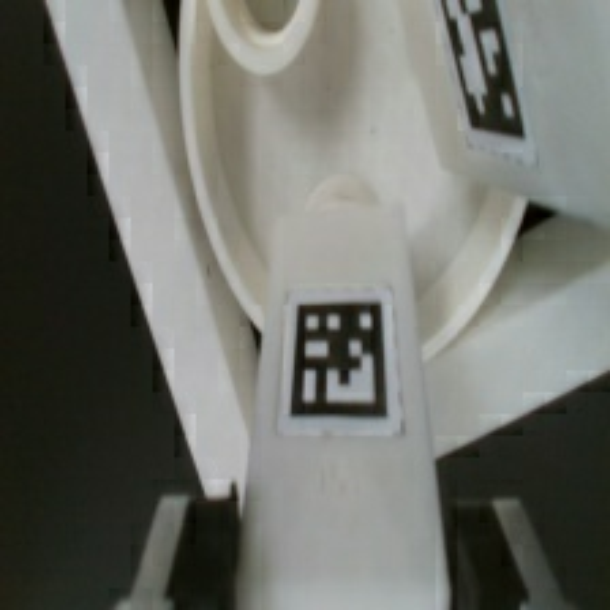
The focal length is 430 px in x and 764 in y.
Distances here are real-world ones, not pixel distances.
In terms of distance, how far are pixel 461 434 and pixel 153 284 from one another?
102 millimetres

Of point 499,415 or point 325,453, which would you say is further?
point 499,415

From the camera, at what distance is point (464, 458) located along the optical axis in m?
0.176

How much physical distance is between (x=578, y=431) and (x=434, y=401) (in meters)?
0.074

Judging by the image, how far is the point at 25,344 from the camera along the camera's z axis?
17.6 centimetres

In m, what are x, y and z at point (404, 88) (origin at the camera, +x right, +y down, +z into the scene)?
(0.031, -0.039, 0.140)

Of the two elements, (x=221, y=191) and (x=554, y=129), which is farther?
(x=221, y=191)

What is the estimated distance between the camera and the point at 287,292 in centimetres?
8.7

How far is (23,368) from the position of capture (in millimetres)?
179

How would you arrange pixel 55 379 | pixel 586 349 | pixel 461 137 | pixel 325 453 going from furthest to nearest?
pixel 55 379
pixel 586 349
pixel 461 137
pixel 325 453

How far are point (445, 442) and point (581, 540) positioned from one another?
8.7cm

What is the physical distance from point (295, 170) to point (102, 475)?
4.59 inches

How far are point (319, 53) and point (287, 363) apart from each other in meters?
0.079

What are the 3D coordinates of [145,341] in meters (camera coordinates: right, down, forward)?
(-0.066, 0.009, 0.173)

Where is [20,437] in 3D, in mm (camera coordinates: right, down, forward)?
(-125, 33, 186)

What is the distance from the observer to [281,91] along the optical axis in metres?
0.141

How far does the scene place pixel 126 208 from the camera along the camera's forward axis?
0.130 m

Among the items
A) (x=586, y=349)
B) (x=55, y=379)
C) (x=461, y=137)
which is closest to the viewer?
(x=461, y=137)

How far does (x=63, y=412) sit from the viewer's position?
0.598 ft

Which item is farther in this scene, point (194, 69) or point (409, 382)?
point (194, 69)

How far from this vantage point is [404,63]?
0.139 m

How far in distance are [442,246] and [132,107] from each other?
10.0 centimetres

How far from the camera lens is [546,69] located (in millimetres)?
69
